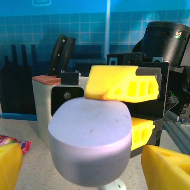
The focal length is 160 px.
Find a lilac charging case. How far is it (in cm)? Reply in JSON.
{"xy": [89, 140], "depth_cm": 6.2}
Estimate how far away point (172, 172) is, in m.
0.065
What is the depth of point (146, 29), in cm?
22.5
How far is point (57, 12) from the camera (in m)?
0.581
